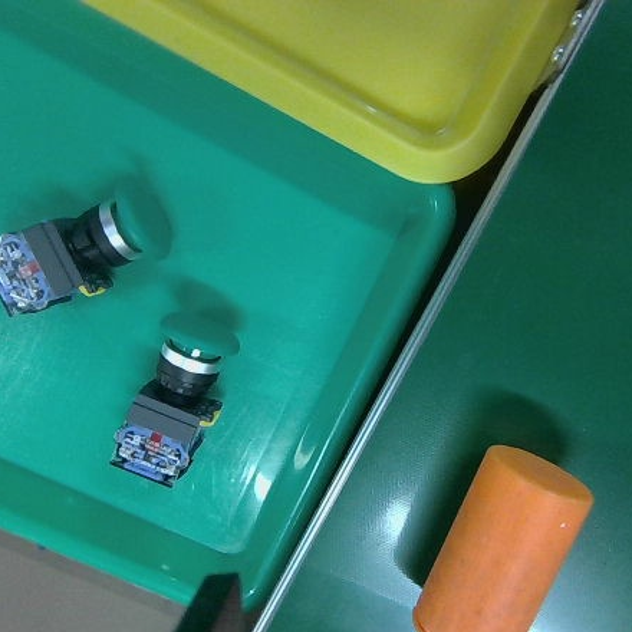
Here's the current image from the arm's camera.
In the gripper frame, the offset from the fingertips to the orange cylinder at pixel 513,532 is 3.5 centimeters to the right, 2.5 centimeters down and 9.6 centimeters forward.
